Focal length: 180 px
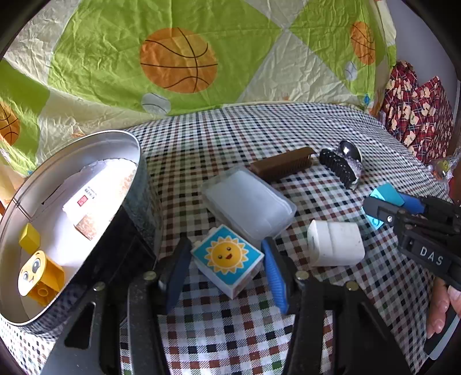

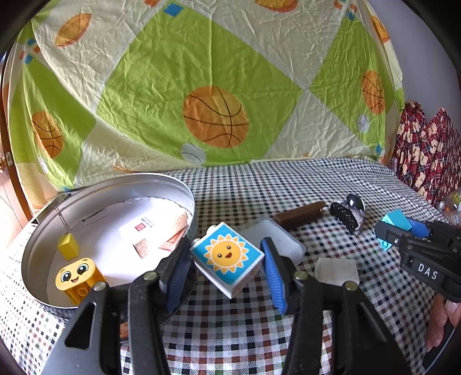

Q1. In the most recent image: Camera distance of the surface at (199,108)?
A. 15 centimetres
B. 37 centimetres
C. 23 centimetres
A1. B

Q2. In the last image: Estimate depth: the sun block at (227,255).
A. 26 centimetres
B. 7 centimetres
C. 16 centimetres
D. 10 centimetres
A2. D

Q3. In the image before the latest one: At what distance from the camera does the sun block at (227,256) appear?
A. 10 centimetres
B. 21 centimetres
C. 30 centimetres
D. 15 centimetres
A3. A

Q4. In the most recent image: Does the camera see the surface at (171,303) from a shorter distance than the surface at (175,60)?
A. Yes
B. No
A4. A

